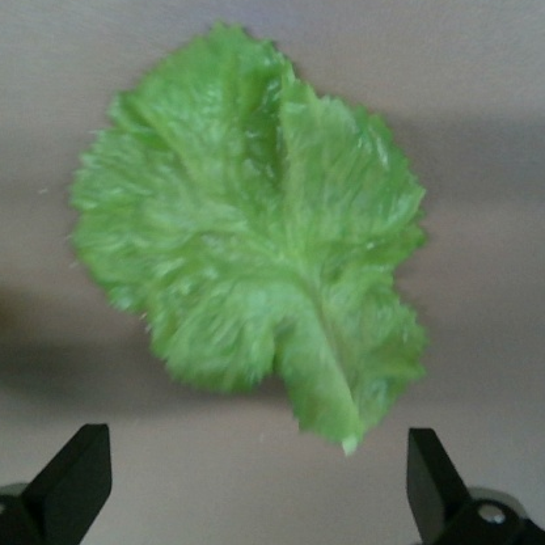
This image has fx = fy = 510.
I need to line up with the lettuce. How far sideways (m)?
0.006 metres to the left

find the forward offset of the lettuce from the fingertips along the gripper's pointing direction
In m, please.
0.016 metres

